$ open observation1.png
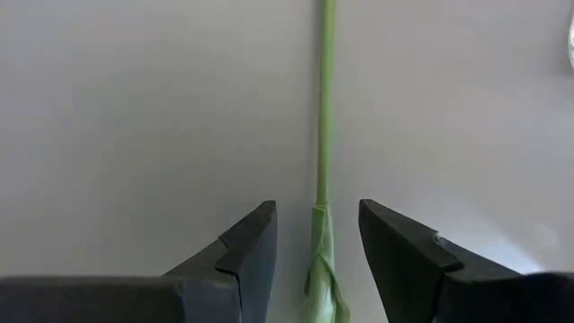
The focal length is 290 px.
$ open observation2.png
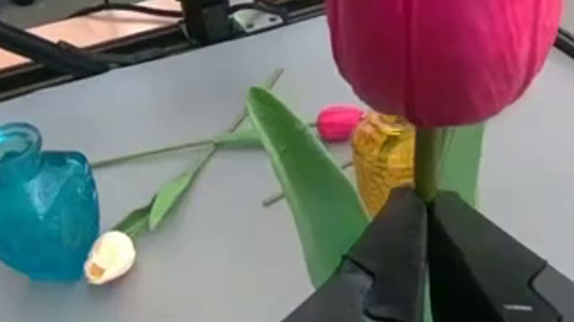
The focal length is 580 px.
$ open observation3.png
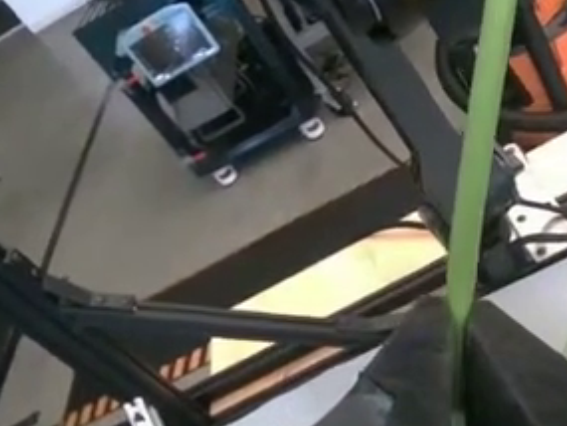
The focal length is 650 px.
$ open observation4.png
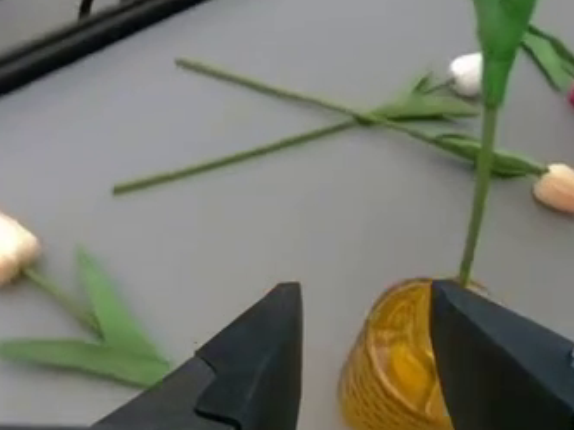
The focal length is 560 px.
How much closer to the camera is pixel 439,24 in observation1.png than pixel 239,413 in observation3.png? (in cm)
55.5
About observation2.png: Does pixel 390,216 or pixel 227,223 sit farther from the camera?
pixel 227,223
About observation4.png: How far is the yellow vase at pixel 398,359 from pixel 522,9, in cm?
14.9
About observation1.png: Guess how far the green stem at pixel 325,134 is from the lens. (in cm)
12.0
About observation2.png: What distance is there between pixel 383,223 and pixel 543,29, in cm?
3.9
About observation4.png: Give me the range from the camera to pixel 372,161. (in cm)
41.3
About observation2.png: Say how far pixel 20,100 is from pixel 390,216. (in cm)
61.4
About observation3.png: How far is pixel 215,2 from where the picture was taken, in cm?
248.1
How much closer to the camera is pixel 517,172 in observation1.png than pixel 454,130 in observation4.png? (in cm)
26.2
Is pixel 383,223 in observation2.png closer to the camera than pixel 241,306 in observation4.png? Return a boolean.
true
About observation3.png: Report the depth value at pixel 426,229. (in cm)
73.0
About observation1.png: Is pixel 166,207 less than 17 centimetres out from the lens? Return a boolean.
true
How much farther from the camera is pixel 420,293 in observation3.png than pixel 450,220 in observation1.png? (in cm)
48.8
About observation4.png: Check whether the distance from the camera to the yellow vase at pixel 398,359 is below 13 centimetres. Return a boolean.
false
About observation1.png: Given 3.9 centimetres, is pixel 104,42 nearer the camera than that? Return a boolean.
false
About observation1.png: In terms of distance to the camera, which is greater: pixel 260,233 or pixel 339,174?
pixel 339,174
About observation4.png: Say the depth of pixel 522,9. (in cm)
18.9
